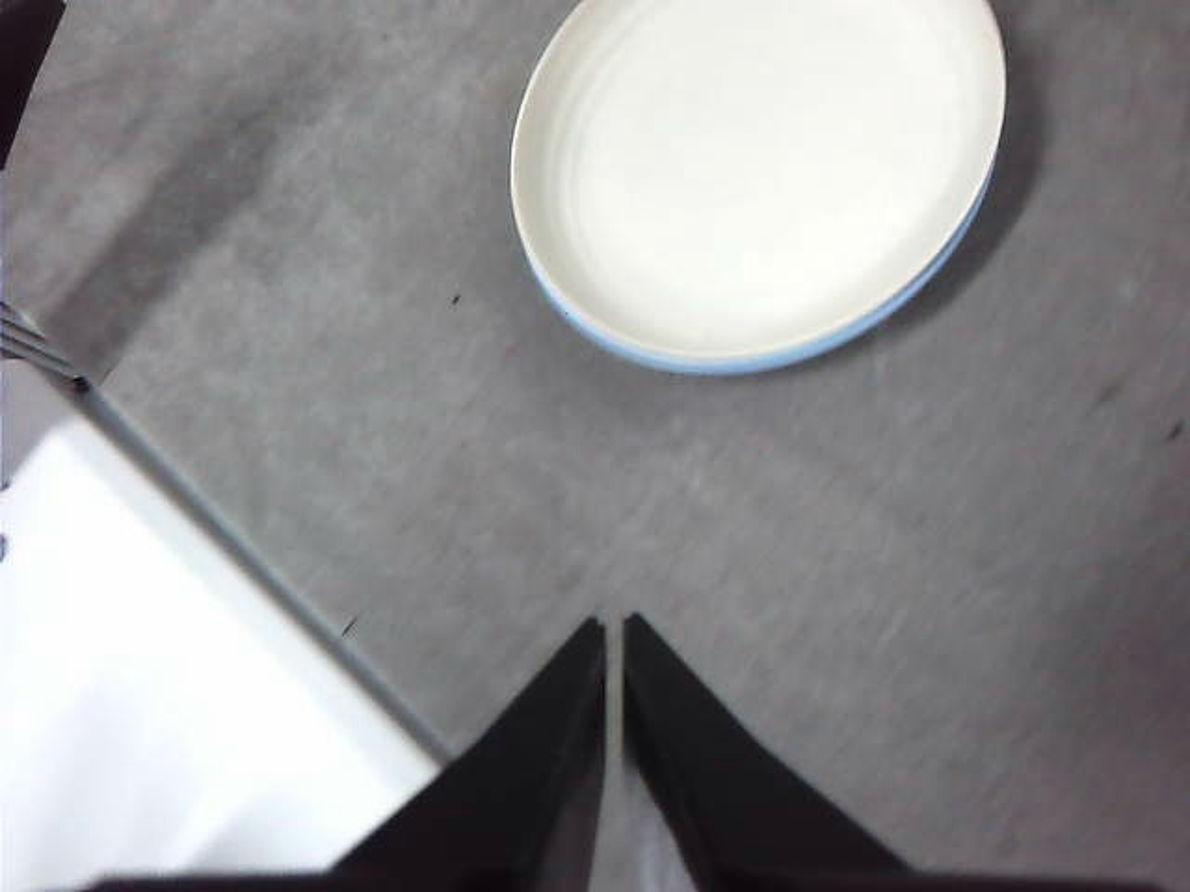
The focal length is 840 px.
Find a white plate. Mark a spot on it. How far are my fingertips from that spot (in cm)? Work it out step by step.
Where the fingertips would meet: pixel (616, 644), depth ~ 12.3 cm
White plate: pixel (750, 175), depth ~ 36.8 cm
Forward = object depth - fingertip depth = 36.8 - 12.3 = 24.5 cm
Right of the fingertips ~ 6.0 cm
Down from the fingertips ~ -14.7 cm
Straight-line distance = sqrt(forward**2 + right**2 + down**2) = sqrt(24.5**2 + 6.0**2 + (-14.7)**2) = 29.2 cm
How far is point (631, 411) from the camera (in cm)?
35.9
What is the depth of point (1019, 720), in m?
0.279
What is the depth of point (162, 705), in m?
0.380
